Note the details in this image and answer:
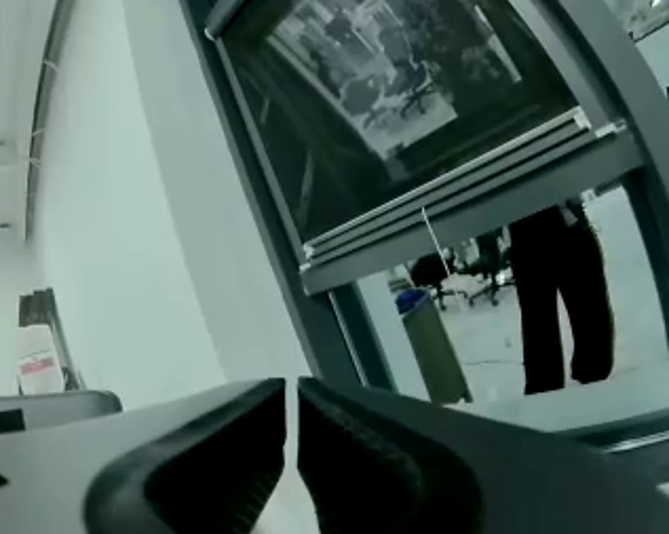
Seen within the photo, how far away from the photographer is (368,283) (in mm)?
1048

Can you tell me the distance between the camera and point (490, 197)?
20.61 inches

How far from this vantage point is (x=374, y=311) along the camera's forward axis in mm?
1029

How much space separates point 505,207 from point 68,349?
3.35 m

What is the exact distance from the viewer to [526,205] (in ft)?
1.62

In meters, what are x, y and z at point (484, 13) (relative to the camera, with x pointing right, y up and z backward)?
(0.280, 0.428, -0.439)

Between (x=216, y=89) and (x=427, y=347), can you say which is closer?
(x=216, y=89)

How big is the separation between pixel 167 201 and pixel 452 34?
2.171 feet

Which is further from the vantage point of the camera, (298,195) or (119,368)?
(119,368)

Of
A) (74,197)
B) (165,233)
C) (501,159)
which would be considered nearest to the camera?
(501,159)

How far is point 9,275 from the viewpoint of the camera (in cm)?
283.3

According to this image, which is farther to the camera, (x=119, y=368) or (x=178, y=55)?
(x=119, y=368)

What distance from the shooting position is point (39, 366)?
4.410 ft

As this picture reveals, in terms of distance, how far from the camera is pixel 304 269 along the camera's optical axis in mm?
799

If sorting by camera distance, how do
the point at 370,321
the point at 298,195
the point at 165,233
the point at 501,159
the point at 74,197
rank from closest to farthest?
the point at 501,159 < the point at 165,233 < the point at 298,195 < the point at 370,321 < the point at 74,197

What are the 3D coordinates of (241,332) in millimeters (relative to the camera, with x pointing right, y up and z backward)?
(-200, -147, -679)

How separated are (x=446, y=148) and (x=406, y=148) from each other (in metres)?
0.08

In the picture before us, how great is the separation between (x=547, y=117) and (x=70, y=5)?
207.2cm

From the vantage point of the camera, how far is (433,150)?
0.57 meters

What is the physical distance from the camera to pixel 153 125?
626mm

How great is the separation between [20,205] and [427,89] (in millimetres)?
3919

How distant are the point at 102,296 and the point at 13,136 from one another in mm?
1983

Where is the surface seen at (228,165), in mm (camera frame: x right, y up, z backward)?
(-277, 267, -783)
